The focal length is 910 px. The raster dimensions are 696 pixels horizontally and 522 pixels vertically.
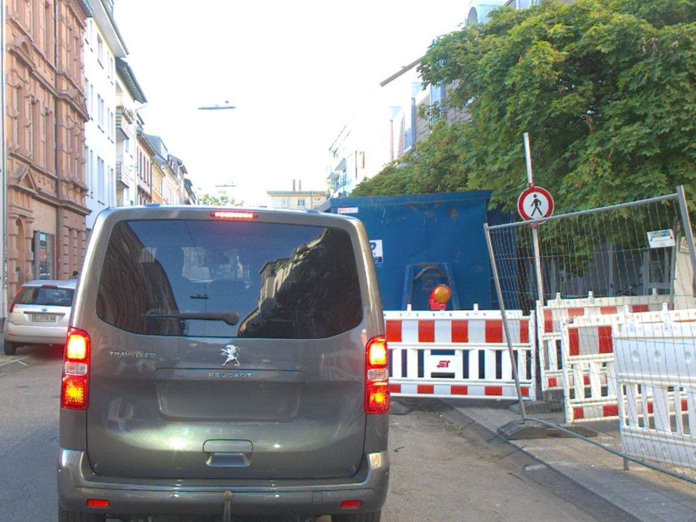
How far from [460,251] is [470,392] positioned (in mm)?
2421

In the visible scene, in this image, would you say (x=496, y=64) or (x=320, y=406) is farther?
(x=496, y=64)

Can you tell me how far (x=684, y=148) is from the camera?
32.4 feet

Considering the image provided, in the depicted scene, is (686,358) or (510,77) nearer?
(686,358)

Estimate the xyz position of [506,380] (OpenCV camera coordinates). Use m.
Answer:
(2.25, 1.62, 13.13)

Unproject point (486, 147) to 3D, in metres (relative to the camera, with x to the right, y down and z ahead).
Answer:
(1.82, -1.42, 12.15)

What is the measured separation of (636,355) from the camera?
7.18 meters

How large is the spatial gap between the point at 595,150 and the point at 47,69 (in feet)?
84.6

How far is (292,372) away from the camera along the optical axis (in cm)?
480

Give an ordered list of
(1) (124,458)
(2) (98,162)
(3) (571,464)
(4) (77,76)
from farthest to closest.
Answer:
(2) (98,162)
(4) (77,76)
(3) (571,464)
(1) (124,458)

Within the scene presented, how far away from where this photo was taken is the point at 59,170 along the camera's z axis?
3322 cm

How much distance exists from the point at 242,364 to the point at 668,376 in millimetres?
3585

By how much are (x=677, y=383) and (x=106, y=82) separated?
42749 millimetres

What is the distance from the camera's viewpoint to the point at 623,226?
1170 cm

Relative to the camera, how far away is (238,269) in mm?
4817

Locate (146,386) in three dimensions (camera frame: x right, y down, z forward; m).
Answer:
(-1.04, 0.62, 4.67)

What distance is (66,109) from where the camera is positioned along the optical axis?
33931 millimetres

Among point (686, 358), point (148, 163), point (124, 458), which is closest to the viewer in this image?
point (124, 458)

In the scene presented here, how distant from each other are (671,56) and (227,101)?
24.4 m

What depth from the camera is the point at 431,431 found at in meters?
9.62

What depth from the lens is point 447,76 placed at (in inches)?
502

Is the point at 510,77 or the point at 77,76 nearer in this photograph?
the point at 510,77

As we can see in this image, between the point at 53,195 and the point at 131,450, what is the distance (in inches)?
1156
